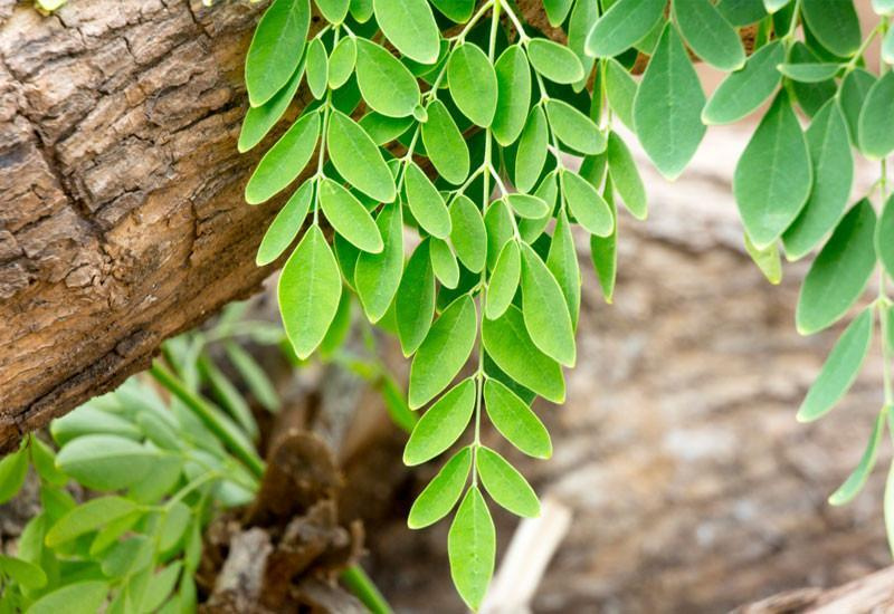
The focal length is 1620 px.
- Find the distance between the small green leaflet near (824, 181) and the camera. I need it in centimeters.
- Roughly 23.3 centimeters
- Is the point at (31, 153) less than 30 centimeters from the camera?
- Yes
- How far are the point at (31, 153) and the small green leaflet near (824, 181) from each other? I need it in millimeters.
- Roughly 116 millimeters
